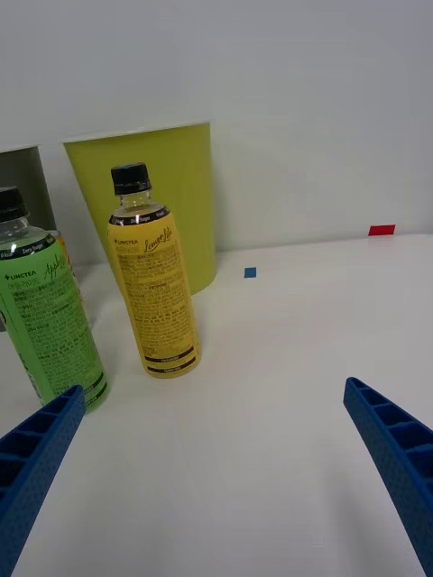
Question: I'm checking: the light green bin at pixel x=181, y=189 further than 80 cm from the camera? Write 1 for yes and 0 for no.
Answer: 0

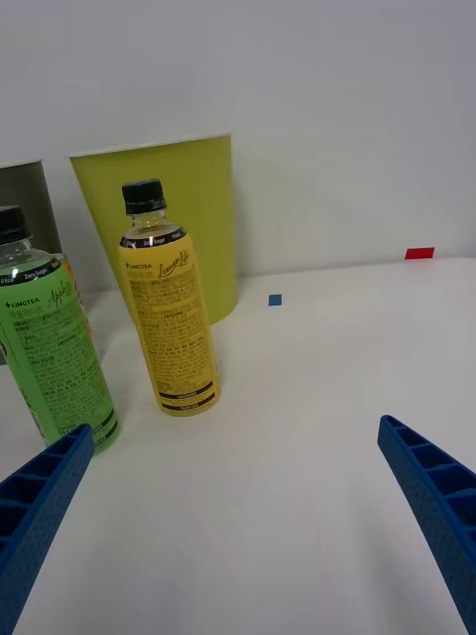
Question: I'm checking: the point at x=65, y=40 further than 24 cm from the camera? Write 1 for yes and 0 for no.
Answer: 1

